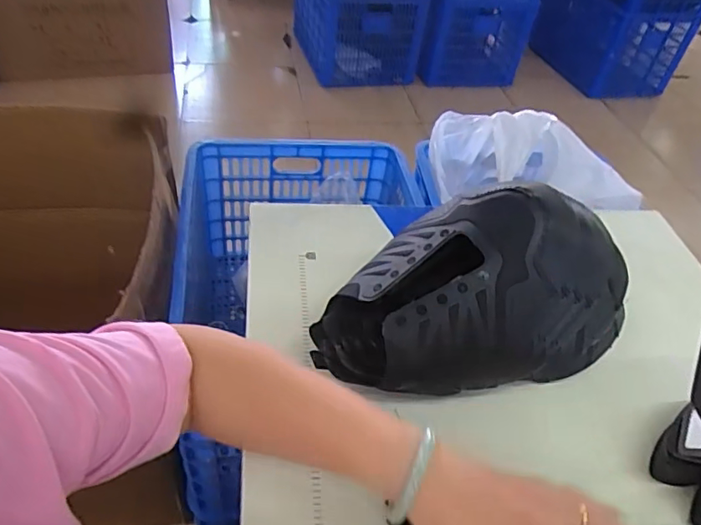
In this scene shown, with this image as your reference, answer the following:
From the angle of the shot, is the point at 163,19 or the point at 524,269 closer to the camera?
the point at 524,269

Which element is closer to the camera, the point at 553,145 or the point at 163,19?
the point at 553,145

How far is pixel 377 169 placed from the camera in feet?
3.74

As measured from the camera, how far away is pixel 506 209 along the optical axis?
0.46 metres

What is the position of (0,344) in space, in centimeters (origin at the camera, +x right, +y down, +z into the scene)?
(-18.1, 4.3, 28.5)

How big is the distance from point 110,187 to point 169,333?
0.84 m

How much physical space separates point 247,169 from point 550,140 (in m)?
0.58

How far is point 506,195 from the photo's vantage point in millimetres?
457

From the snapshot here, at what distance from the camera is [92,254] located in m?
1.20

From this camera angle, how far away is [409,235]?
497 millimetres

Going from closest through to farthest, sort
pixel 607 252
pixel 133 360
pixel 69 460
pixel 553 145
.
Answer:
pixel 69 460
pixel 133 360
pixel 607 252
pixel 553 145

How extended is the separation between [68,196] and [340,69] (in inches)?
66.29

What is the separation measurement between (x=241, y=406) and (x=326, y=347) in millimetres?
94

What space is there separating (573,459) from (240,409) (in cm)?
27.4

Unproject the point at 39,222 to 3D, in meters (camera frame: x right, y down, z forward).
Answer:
(-0.653, -0.083, 1.154)

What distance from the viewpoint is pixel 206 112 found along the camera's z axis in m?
2.32

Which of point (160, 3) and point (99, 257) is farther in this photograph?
point (160, 3)

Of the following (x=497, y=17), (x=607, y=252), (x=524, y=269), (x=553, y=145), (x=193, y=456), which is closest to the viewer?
(x=524, y=269)

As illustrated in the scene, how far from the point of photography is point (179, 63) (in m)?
2.47

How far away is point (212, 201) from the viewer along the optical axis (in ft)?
3.67

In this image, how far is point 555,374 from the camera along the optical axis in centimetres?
49.0

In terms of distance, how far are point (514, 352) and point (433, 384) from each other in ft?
0.24

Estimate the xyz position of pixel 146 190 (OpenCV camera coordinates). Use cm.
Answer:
(-41.2, -14.6, 111.1)
